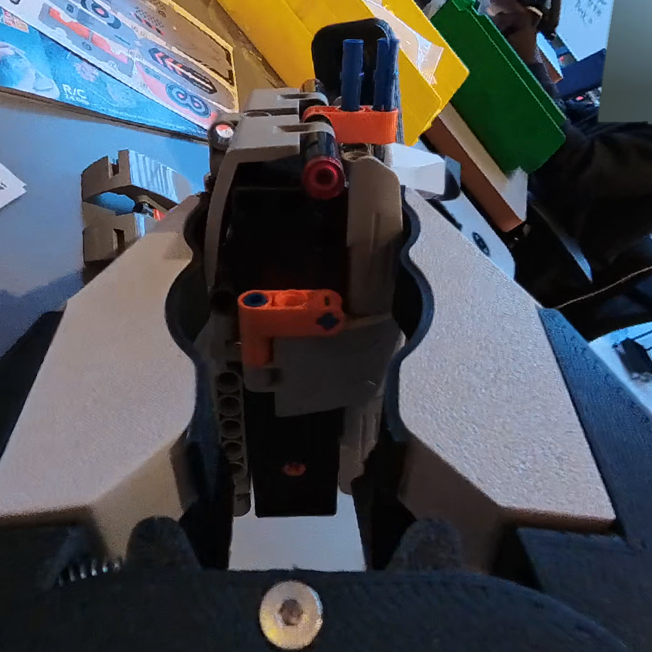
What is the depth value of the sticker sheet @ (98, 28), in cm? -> 30.1 cm
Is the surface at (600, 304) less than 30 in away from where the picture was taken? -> no
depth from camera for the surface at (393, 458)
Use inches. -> 3.1 in
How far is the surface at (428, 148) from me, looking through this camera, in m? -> 0.733 m
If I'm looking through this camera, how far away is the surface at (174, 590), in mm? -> 56 mm
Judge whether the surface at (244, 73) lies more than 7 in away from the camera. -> yes
